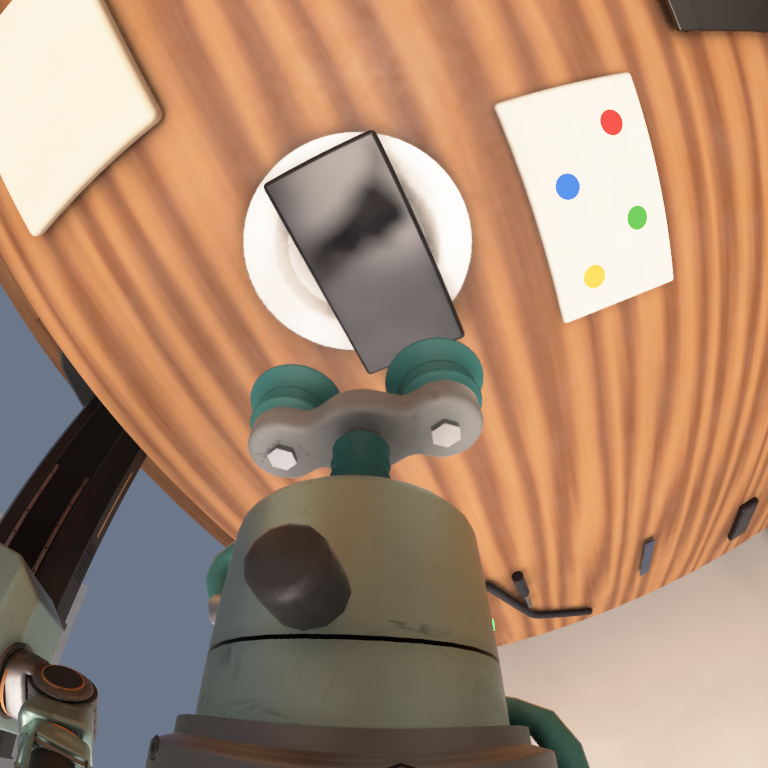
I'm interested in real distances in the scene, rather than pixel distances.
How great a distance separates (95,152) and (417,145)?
260 millimetres

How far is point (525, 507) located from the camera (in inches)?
19.07

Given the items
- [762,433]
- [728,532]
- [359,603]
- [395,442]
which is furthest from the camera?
[728,532]

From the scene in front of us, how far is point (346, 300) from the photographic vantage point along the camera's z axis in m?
0.304

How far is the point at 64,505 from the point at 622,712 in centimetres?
138.9

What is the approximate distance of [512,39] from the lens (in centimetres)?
20.9

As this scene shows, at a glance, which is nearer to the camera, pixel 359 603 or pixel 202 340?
pixel 359 603

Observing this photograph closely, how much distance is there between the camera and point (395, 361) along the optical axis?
0.413 ft

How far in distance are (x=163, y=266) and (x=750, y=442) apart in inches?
32.42

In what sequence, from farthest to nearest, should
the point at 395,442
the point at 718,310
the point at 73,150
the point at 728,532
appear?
the point at 728,532 > the point at 718,310 > the point at 73,150 > the point at 395,442

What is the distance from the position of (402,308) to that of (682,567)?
2.901 ft

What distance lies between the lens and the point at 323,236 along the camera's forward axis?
276mm

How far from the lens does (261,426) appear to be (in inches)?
4.34

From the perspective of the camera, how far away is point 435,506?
0.067 metres

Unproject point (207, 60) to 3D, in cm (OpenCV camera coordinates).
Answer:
(-13.4, -24.6, 21.2)

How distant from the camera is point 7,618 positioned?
304 millimetres

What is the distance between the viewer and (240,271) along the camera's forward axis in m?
0.312

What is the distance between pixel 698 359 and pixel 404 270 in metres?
0.362

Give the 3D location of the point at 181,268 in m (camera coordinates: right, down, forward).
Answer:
(-0.176, -0.100, 0.307)

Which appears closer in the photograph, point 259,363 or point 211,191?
point 211,191

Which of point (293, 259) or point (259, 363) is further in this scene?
point (259, 363)

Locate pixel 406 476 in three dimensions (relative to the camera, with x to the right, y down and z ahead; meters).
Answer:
(0.026, 0.105, 0.444)

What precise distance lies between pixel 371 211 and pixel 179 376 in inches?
9.82
